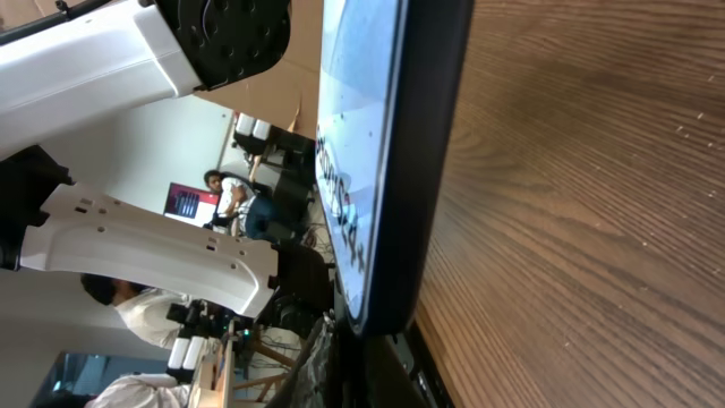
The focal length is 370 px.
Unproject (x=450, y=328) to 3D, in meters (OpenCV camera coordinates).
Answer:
(0.089, 0.123, 0.358)

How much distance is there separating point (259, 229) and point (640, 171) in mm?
3610

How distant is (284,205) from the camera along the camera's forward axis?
399.2cm

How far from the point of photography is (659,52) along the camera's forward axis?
0.245m

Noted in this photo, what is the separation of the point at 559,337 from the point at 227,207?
3637mm

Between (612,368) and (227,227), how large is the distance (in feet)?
10.690

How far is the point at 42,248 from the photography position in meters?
0.274

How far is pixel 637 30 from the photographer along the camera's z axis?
26.4cm

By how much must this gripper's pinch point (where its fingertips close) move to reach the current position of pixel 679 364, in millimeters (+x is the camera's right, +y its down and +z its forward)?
(170, 51, 98)

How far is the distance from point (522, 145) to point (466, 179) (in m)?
0.076

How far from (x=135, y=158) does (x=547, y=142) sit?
452.2 centimetres

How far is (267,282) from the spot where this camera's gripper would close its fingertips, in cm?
28.5

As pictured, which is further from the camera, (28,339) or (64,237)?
(28,339)

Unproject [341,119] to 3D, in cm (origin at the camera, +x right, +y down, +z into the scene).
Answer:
(-0.3, -1.6, 7.2)

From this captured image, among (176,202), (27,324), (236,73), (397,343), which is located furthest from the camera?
(27,324)

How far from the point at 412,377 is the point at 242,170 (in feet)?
14.365

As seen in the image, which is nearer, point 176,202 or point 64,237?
point 64,237

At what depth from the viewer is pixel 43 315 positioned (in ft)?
11.828

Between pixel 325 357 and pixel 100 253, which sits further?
pixel 100 253

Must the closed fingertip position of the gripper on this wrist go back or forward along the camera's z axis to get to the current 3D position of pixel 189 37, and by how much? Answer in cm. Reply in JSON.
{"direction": "forward", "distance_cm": 10.1}

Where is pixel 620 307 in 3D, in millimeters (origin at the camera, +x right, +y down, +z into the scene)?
(162, 65, 226)

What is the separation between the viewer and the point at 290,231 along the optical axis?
148.30 inches

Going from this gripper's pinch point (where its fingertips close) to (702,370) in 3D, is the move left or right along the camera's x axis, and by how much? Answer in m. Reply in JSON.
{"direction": "right", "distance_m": 0.174}

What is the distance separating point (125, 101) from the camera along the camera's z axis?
212 mm

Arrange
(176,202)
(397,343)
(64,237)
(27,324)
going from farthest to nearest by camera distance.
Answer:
1. (27,324)
2. (176,202)
3. (397,343)
4. (64,237)

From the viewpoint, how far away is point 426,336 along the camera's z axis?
0.387m

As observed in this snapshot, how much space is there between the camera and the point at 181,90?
0.694 ft
